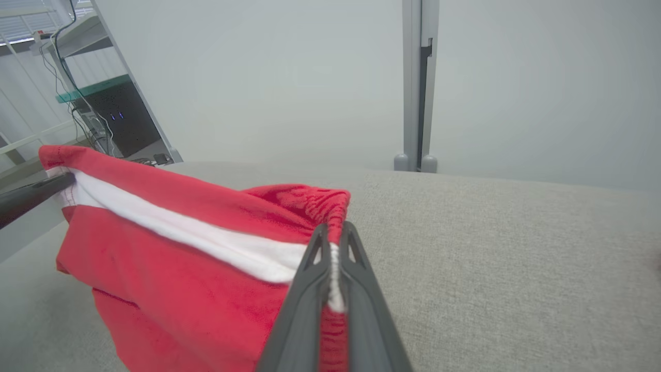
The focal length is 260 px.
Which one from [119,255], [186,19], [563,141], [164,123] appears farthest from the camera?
[164,123]

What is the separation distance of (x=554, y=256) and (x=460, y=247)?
0.075 meters

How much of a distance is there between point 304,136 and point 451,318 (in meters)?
0.698

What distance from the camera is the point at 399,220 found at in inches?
11.10

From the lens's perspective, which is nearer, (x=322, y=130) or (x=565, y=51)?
(x=565, y=51)

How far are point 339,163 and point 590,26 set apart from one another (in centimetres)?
60.1

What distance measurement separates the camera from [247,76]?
747 millimetres

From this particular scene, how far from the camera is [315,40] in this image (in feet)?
2.008

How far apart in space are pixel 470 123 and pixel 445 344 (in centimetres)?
55.5

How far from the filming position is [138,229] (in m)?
0.189

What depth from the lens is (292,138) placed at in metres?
0.818

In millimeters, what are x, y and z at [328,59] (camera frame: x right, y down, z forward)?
(-4, -364, 627)

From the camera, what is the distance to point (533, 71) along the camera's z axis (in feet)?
1.566

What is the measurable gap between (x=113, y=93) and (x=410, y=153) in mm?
2111

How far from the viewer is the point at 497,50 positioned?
19.00 inches

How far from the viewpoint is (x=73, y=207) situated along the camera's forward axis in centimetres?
23.1

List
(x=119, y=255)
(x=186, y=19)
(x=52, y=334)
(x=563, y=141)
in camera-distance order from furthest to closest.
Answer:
(x=186, y=19) > (x=563, y=141) > (x=52, y=334) > (x=119, y=255)

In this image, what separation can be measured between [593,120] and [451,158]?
0.276 metres

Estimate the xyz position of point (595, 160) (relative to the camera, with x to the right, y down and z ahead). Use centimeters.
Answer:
(56.3, -9.6, 51.4)

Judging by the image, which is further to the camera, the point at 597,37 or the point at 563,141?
the point at 563,141

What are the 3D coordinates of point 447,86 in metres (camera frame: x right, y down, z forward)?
(0.260, -0.265, 0.556)

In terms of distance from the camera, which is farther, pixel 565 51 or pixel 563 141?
pixel 563 141

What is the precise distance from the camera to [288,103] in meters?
0.747
